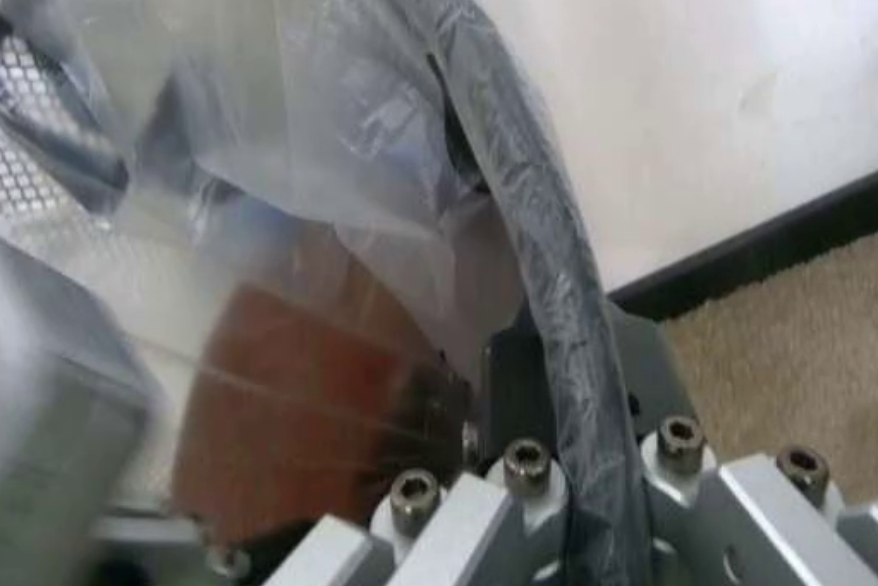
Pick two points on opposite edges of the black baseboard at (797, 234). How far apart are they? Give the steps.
True size ≈ 4.6 cm
Edge pixels: (787, 213), (808, 258)
Apparent size = √((808 - 787)² + (258 - 213)²) = 50 px
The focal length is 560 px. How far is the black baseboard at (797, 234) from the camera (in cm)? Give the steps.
Depth = focal length × true size / apparent size = 560 × 4.6 / 50 = 51.5 cm
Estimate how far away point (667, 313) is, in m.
0.553
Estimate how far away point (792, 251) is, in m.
0.534
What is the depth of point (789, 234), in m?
0.525
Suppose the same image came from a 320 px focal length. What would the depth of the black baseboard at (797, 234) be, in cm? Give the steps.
Depth = focal length × true size / apparent size = 320 × 4.6 / 50 = 29.4 cm
